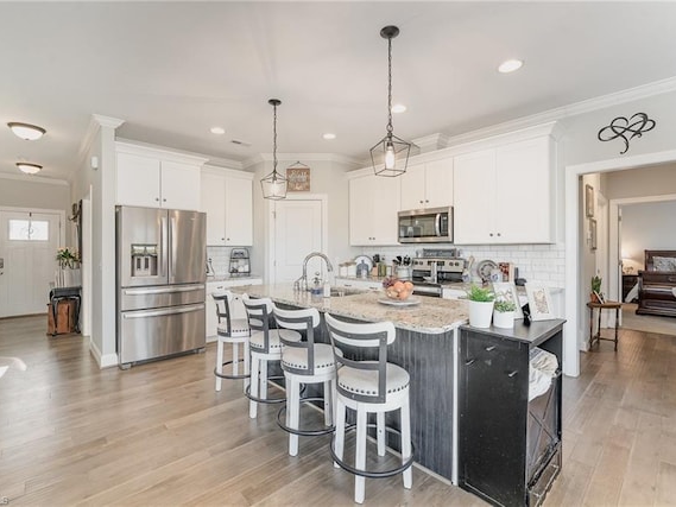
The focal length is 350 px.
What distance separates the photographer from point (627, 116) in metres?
3.32

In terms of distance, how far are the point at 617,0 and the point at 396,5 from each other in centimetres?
129

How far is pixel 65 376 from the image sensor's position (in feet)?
11.9

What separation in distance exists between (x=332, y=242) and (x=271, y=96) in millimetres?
2524

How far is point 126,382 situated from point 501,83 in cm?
450

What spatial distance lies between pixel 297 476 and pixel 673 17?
363cm

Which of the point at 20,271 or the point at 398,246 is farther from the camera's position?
the point at 20,271

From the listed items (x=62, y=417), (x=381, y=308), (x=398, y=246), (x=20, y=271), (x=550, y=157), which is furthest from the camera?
(x=20, y=271)

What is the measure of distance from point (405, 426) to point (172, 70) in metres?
3.10

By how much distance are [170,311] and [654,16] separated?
195 inches

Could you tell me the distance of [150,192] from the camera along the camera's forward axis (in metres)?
4.22

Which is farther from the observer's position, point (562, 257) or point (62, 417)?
point (562, 257)

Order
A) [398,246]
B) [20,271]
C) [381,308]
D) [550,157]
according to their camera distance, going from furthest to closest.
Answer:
[20,271] > [398,246] > [550,157] > [381,308]

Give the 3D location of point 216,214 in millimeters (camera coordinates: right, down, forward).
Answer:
(-1820, -588, 5283)

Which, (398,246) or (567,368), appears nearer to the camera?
(567,368)

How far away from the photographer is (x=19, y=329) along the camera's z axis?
5.73 metres

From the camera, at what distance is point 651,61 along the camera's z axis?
2.73 metres

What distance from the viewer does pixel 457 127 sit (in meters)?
4.22

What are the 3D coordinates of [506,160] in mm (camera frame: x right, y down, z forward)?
(1851, -1016, 3860)

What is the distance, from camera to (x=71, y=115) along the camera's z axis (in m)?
3.79

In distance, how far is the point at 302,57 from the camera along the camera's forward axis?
8.65 feet

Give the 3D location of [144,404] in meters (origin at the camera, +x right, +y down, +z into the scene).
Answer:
(-1.65, 1.29, 2.99)

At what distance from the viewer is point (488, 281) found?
420 cm
